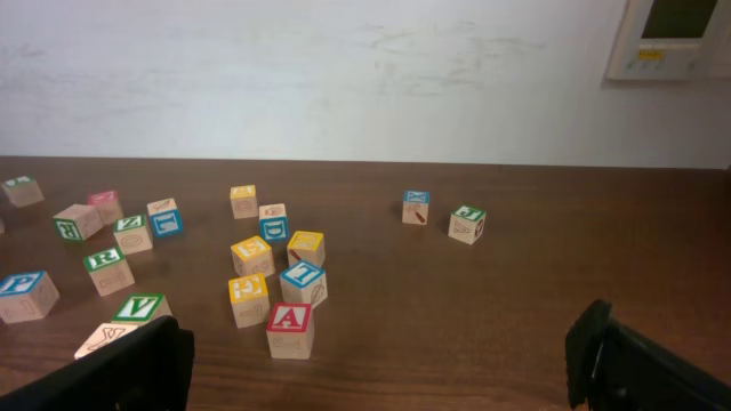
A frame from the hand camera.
- From the camera's point of view, which is nearer: the surface at 284,240 or the surface at 38,99?
A) the surface at 38,99
B) the surface at 284,240
- B
- How much extra distance from the camera does the surface at 222,161 have compared with the surface at 107,317?
A) 12 inches
B) 22 inches
- A
- Estimate the distance that separates the surface at 107,317 and the surface at 31,193.
A) 12 inches
B) 7 inches
- A
- Work out which of the surface at 315,186 and the surface at 56,312 is closer to the camera.
A) the surface at 315,186
B) the surface at 56,312
- B
- Along the viewing direction, how far away is the surface at 31,193?
A) 41 inches
B) 20 inches
- B
- how far the surface at 222,161 from the surface at 38,99
A) 12 inches
B) 27 inches
- A
- Please estimate how far the surface at 56,312 lies from the surface at 284,240.
A) 27 inches
B) 5 inches
C) 9 inches
D) 15 inches
- C
